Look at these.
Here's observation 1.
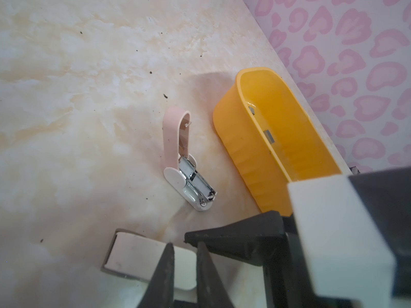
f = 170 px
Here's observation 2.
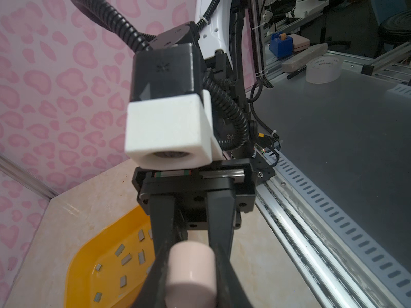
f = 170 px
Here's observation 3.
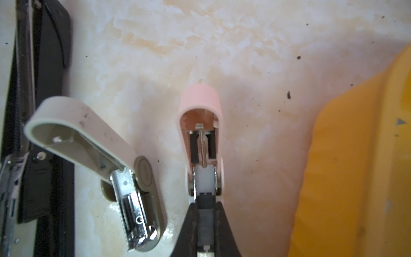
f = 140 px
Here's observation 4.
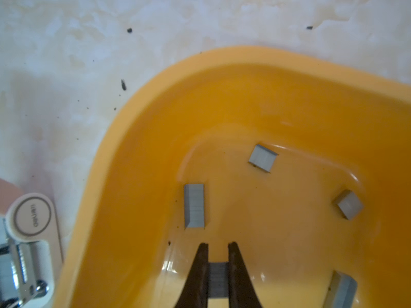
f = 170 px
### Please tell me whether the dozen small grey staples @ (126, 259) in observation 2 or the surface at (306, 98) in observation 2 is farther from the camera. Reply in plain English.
Measured from the camera, the farther of the dozen small grey staples @ (126, 259) in observation 2 and the surface at (306, 98) in observation 2 is the surface at (306, 98) in observation 2.

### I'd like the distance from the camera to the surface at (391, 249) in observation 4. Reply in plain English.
From the lens, the surface at (391, 249) in observation 4 is about 10.1cm away.

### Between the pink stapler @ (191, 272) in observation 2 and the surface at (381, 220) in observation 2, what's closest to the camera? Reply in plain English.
Comparing the pink stapler @ (191, 272) in observation 2 and the surface at (381, 220) in observation 2, the smaller distance from the camera belongs to the pink stapler @ (191, 272) in observation 2.

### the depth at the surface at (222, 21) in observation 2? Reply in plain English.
Along the camera's viewing axis, the surface at (222, 21) in observation 2 is 25.3cm out.

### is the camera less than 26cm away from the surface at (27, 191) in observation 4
yes

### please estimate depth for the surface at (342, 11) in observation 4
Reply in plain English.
The depth of the surface at (342, 11) in observation 4 is 11.8cm.

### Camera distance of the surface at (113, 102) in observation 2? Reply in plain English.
The z-distance from the camera to the surface at (113, 102) in observation 2 is 61.8cm.

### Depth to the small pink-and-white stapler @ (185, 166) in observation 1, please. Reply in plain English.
Seen from the camera, the small pink-and-white stapler @ (185, 166) in observation 1 lies at a depth of 17.5cm.

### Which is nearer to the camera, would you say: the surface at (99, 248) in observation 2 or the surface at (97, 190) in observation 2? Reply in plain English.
In the comparison between the surface at (99, 248) in observation 2 and the surface at (97, 190) in observation 2, the closer to the camera is the surface at (99, 248) in observation 2.

